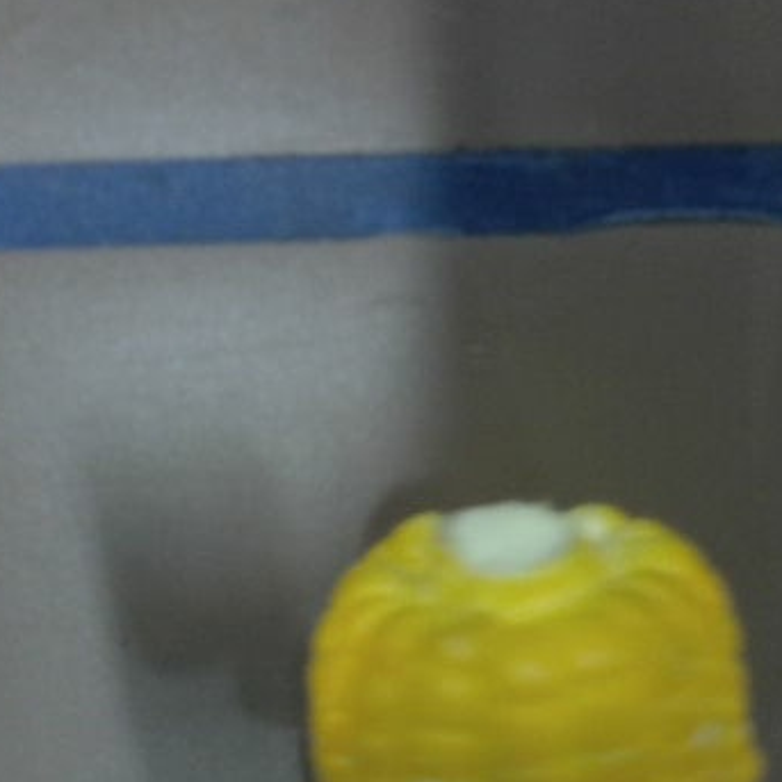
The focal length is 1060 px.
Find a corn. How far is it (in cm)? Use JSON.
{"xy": [536, 758], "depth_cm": 11.4}
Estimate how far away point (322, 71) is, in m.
0.13
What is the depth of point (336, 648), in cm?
12.3
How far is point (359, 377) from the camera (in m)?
0.14
